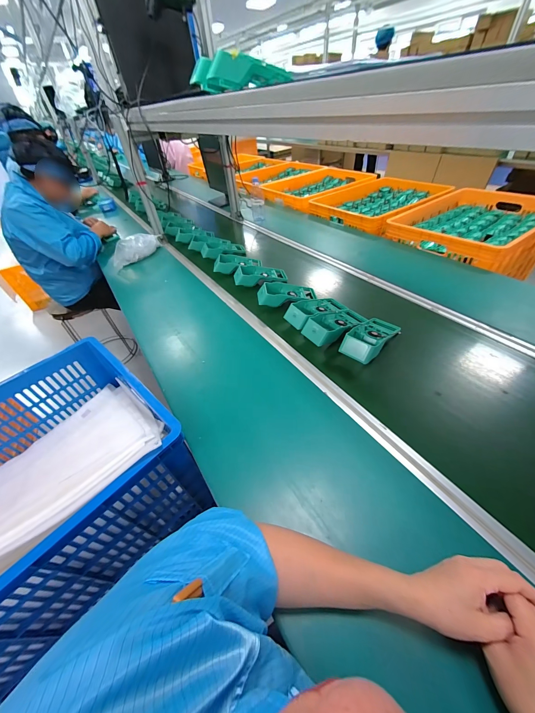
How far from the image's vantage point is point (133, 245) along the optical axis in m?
1.185

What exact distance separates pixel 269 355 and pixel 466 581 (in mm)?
537

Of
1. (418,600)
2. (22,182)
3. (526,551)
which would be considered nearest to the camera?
(418,600)

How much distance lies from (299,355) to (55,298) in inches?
60.64

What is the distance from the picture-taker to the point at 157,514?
607mm

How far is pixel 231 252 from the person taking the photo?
1.211 m

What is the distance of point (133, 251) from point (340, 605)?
1370 millimetres

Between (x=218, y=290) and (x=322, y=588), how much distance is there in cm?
87.7

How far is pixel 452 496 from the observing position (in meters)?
0.440

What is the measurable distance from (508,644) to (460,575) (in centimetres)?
6.6

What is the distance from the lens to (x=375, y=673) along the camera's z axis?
32.4 centimetres

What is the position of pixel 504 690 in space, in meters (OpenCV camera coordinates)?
(0.242, 0.341, 0.273)

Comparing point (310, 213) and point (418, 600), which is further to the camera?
point (310, 213)

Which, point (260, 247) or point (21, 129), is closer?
point (260, 247)

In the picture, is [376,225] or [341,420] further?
[376,225]

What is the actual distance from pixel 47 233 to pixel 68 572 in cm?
135.9

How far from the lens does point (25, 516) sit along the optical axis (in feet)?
1.489

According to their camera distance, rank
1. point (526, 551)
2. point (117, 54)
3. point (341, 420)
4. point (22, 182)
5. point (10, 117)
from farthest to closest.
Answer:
point (10, 117)
point (22, 182)
point (117, 54)
point (341, 420)
point (526, 551)

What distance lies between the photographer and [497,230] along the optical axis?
4.114 ft

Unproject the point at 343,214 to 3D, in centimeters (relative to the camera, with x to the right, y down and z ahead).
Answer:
(39.6, -74.1, 139.8)

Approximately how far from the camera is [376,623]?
34.7cm

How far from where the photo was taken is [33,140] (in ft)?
4.173

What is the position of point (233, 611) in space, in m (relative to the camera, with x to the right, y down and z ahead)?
(-0.027, 0.203, 0.213)
